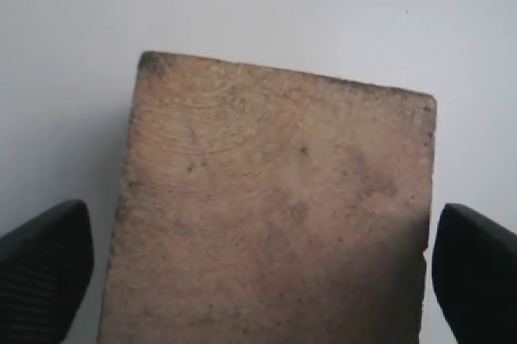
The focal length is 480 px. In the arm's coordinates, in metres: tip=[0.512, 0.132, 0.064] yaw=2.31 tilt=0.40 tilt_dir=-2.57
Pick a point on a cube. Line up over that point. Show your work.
Cube: pixel (273, 220)
Spot straight below the gripper: (264, 261)
Error right in the picture ≈ 0.000 m
Error up in the picture ≈ 0.013 m
Picture right, in the arm's axes = (cos(yaw), sin(yaw)) = (cos(2.31), sin(2.31)) = (-0.674, 0.739)
Picture up, in the arm's axes = (-sin(yaw), cos(yaw)) = (-0.739, -0.674)
Move = error right × picture right + error up × picture up = 0.000 × (-0.674, 0.739) + 0.013 × (-0.739, -0.674) = (-0.010, -0.009) m
Target = tip + move = (0.512, 0.132) + (-0.010, -0.009) = (0.502, 0.123) m
Distance to move = √((-0.010)² + (-0.009)²) = 0.013 m
Lined up before moving (within 0.02 m)? 0.013 < 0.02, so yes
